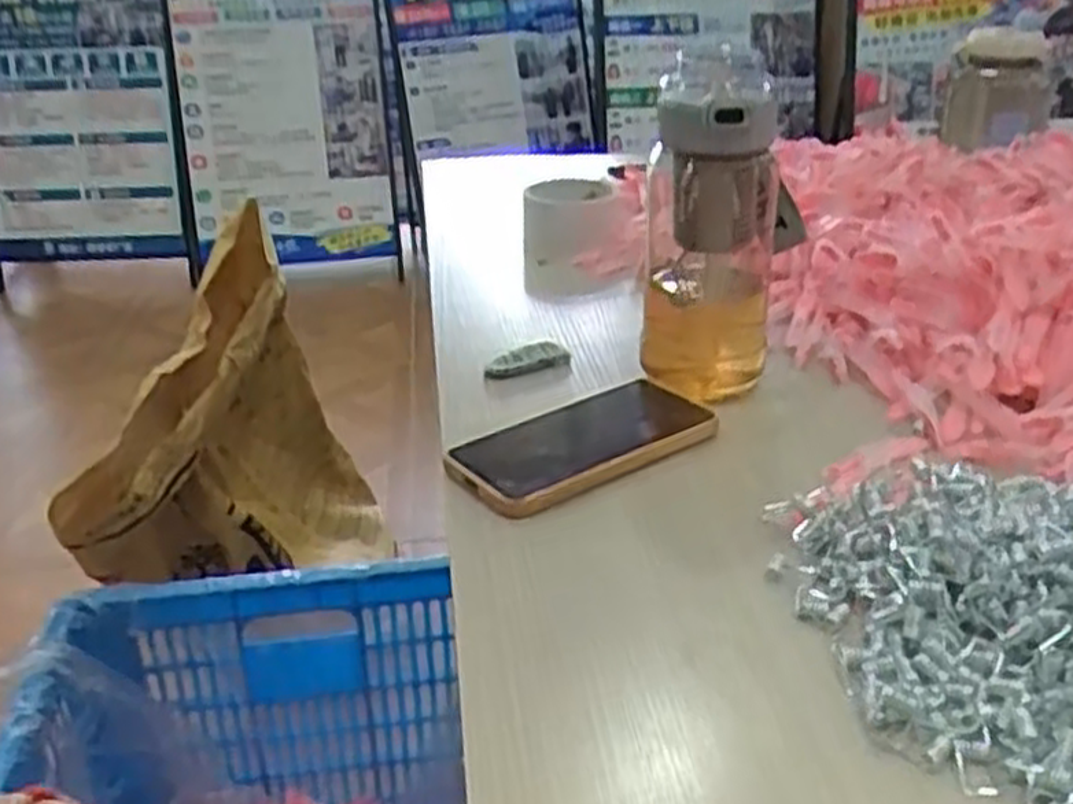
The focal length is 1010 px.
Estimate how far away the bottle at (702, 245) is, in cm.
63.8
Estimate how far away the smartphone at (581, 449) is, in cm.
60.3
